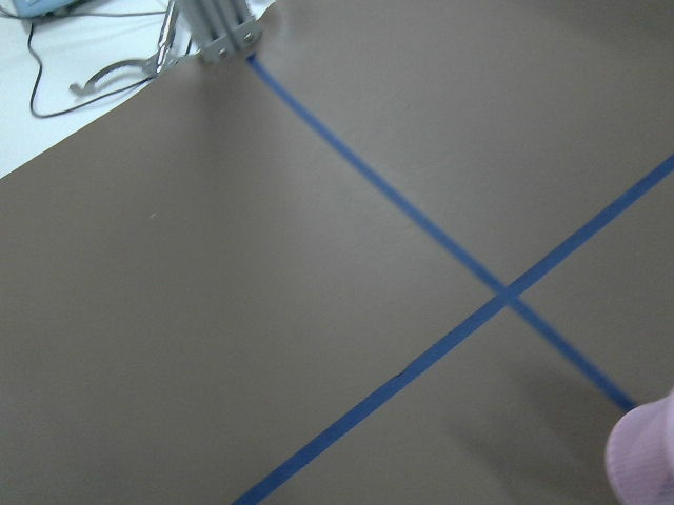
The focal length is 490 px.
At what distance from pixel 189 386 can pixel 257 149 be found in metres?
0.218

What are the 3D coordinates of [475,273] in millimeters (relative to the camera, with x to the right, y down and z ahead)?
(102, 14, 362)

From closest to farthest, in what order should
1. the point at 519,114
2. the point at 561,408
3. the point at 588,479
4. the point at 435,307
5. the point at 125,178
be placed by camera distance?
the point at 588,479, the point at 561,408, the point at 435,307, the point at 519,114, the point at 125,178

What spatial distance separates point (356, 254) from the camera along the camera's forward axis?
0.386 meters

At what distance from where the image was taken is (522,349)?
0.331 m

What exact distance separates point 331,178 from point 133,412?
241 millimetres

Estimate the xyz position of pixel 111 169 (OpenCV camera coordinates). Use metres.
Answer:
(-0.217, -0.082, 0.470)

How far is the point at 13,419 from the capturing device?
14.53 inches

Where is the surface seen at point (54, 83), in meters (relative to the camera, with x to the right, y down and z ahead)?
(-0.415, -0.251, 0.715)

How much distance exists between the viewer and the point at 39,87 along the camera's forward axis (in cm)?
71.7

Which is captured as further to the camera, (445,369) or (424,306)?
(424,306)

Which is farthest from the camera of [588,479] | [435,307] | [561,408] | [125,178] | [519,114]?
[125,178]

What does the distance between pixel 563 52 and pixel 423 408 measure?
347mm

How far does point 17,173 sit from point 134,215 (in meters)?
0.154

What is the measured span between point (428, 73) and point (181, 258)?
283 mm

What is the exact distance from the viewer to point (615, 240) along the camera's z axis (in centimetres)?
35.6

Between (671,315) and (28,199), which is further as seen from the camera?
(28,199)

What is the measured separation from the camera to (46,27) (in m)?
0.787

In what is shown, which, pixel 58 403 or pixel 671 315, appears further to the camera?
pixel 58 403

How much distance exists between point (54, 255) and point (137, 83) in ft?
1.129

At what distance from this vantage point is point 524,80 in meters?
0.438

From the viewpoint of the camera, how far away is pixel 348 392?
33.7cm

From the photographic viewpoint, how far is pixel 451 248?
374mm
